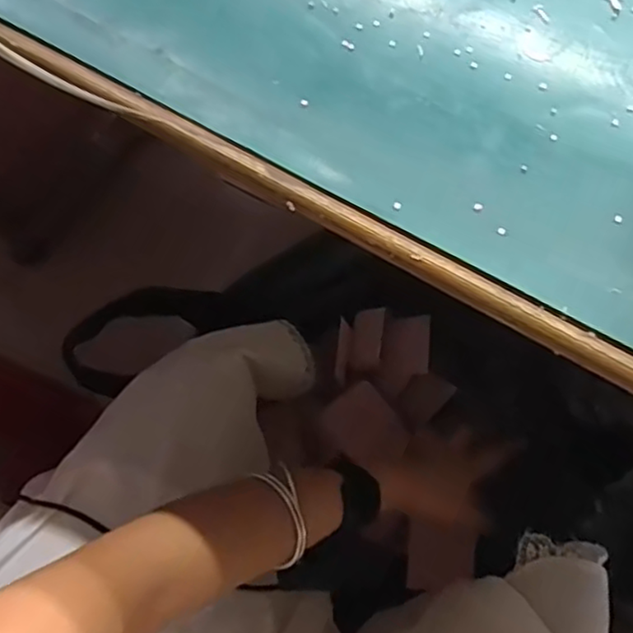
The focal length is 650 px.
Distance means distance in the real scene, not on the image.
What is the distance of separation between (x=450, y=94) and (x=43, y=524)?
38.7 cm

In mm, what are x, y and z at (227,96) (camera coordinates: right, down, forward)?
(-35, -88, 257)

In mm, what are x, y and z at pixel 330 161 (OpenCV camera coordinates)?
(6, -59, 243)

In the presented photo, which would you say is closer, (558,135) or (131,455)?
(558,135)

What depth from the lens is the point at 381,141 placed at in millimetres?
245

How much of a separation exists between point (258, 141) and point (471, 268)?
9.4 cm

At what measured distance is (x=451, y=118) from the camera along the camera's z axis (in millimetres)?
247

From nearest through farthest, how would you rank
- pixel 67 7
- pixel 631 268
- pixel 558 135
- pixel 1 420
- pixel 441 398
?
pixel 631 268 < pixel 558 135 < pixel 67 7 < pixel 441 398 < pixel 1 420

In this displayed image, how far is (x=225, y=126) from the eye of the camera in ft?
0.820

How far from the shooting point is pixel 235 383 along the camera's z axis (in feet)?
1.733

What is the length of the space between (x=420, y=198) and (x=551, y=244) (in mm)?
50

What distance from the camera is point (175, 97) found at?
0.257 metres

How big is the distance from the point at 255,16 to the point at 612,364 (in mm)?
200

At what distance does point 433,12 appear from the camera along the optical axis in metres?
0.268

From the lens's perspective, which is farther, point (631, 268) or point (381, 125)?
point (381, 125)

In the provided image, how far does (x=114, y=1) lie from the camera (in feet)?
0.904

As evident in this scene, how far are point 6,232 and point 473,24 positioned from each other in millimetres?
1062

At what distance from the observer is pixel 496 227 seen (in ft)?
0.746

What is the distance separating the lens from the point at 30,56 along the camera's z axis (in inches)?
10.57

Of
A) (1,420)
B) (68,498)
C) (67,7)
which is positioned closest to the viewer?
(67,7)

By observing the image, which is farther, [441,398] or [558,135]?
[441,398]

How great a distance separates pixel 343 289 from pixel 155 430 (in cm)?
32.0

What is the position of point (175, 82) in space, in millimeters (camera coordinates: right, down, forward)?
(-56, -94, 260)
